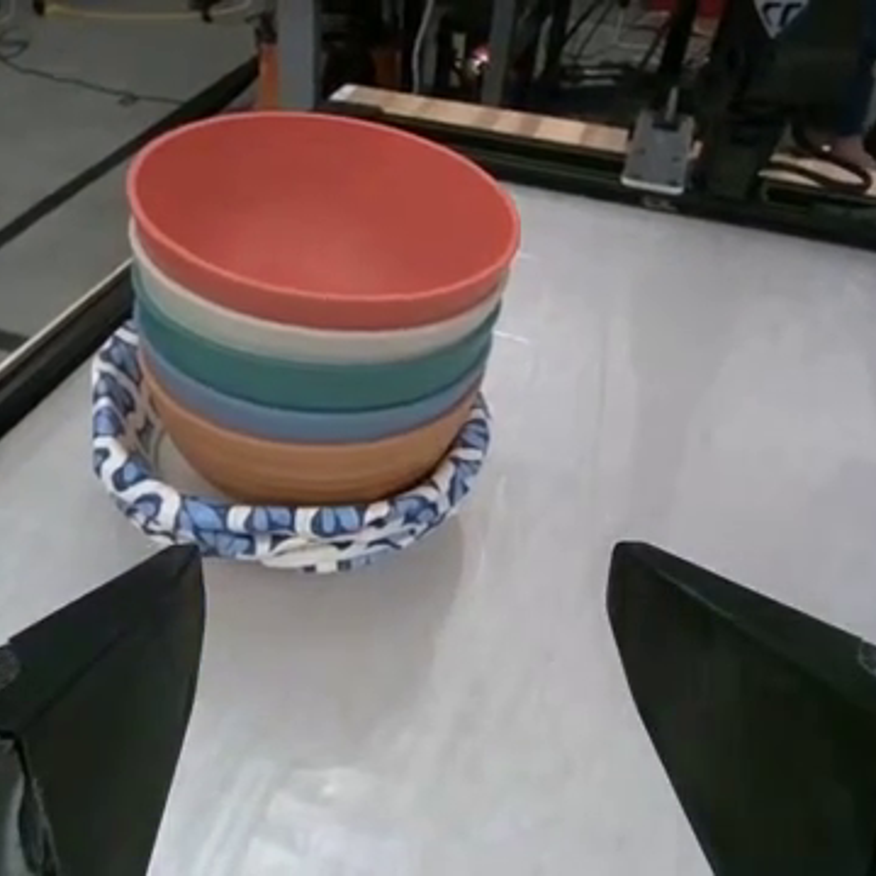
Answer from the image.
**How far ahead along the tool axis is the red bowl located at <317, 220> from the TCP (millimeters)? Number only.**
279

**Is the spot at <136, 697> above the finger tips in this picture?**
no

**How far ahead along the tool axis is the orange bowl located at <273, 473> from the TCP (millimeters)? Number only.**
196

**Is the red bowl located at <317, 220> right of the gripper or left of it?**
left

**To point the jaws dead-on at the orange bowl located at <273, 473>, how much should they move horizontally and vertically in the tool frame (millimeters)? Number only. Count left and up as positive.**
[35, -63]

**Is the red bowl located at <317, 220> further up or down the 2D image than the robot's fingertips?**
up

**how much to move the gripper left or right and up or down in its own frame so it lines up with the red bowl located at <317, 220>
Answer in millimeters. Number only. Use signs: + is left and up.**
[19, 29]

